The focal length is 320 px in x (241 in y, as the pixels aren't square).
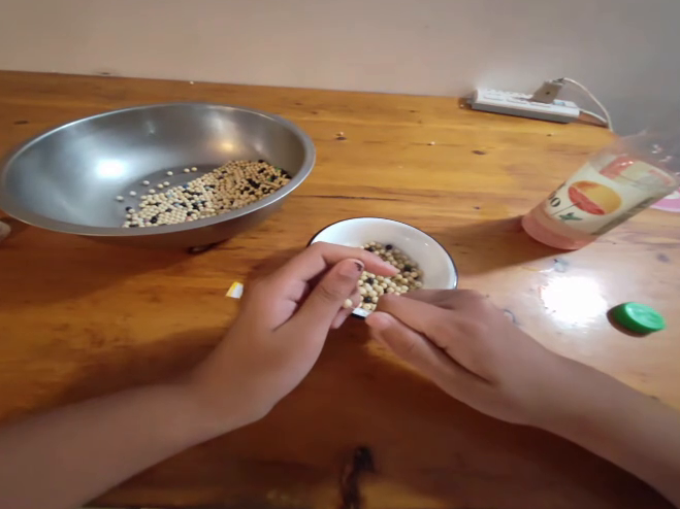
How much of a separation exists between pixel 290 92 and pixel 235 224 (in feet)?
1.37

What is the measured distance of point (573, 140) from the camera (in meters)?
0.50

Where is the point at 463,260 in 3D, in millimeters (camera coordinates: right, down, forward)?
(114, 6, 316)

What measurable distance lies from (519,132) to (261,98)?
434 mm

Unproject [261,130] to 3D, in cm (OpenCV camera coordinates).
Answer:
(-8.0, -16.7, 30.1)

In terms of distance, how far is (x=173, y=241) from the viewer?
11.25 inches

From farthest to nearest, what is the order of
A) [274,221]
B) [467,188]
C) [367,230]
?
[467,188], [274,221], [367,230]

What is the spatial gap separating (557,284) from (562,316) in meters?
0.04

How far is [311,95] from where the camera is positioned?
536mm

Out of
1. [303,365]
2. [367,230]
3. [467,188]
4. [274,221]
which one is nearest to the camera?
[303,365]

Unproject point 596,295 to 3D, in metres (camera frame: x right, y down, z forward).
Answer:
(0.221, 0.045, 0.309)

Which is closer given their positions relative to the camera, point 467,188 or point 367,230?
point 367,230

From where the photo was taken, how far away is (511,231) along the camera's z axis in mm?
349

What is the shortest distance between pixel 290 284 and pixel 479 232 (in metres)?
0.25

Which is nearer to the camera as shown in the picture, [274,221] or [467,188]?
[274,221]

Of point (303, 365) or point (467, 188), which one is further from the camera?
point (467, 188)

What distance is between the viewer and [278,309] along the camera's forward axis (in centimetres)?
16.2

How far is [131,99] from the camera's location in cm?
45.6

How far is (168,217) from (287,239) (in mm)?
120

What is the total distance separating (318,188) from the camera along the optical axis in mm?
356

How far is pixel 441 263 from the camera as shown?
0.27 meters

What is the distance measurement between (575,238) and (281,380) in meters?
0.31

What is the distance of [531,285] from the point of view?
306 millimetres
